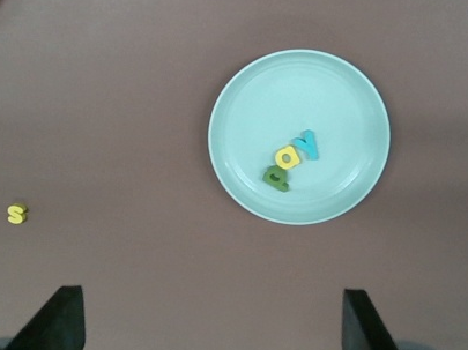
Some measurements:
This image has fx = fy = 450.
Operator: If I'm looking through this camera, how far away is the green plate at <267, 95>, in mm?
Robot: The camera is 505 mm from the green plate at <267, 95>.
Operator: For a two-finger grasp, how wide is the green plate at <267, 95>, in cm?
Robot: Something like 19.9 cm.
